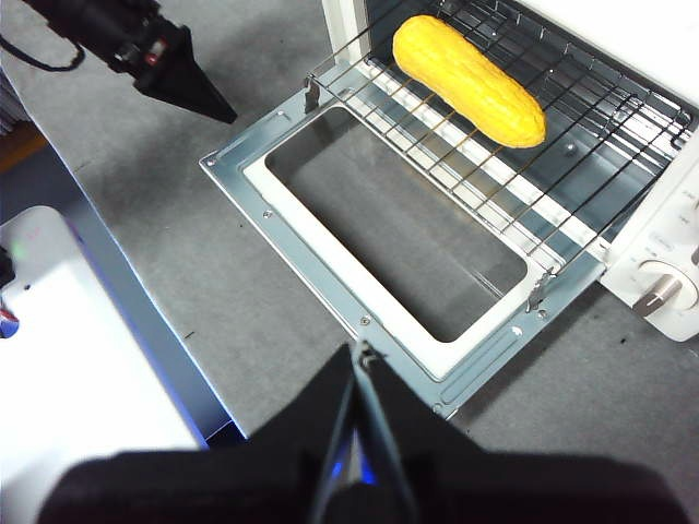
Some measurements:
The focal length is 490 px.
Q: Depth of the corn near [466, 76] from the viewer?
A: The camera is 33.0 cm from the corn near [466, 76].
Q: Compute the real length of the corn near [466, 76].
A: Roughly 13.0 cm at its longest.
